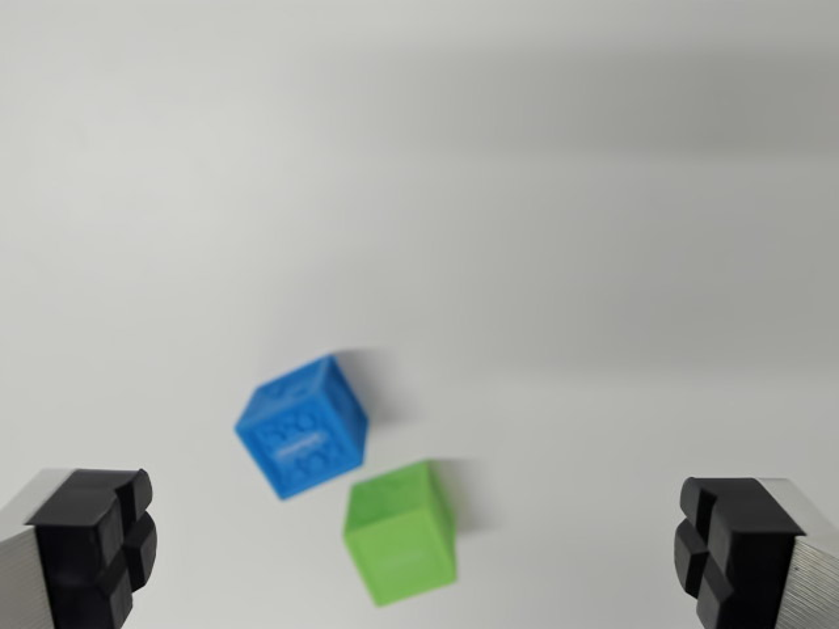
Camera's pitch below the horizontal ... 72°
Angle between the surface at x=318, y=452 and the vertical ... 88°
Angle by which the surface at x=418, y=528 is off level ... 5°
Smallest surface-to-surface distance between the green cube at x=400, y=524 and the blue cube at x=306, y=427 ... 32 millimeters
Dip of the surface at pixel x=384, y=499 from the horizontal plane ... 89°
